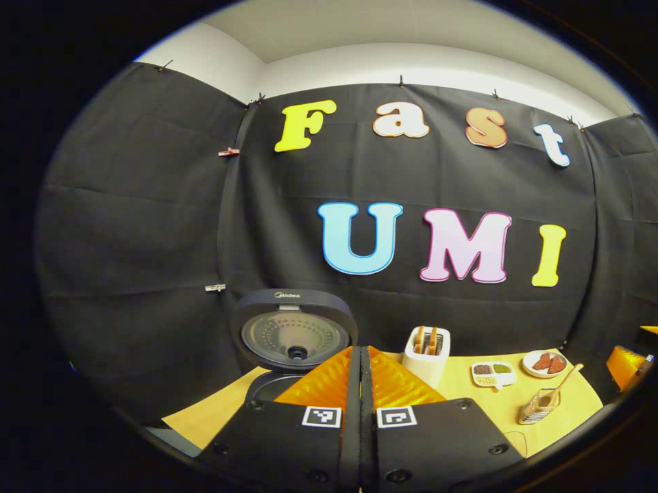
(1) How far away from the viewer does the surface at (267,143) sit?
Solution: About 1005mm.
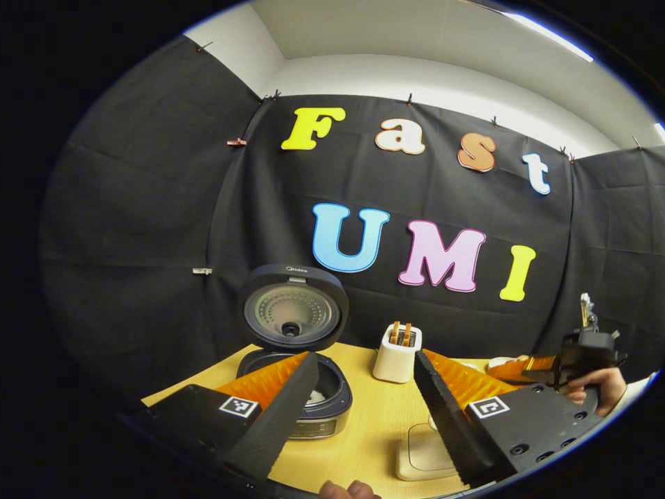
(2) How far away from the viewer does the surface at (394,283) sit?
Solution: About 916mm.
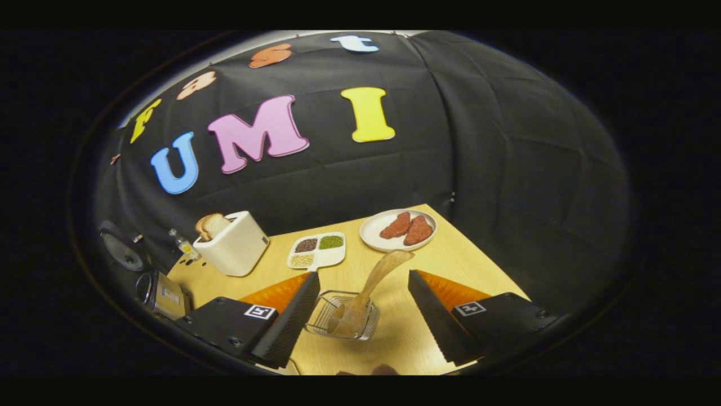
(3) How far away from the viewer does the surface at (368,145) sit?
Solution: About 525mm.
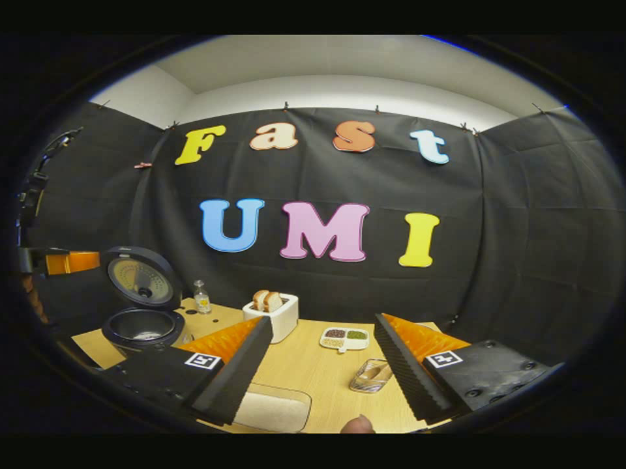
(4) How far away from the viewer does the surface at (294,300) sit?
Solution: About 673mm.
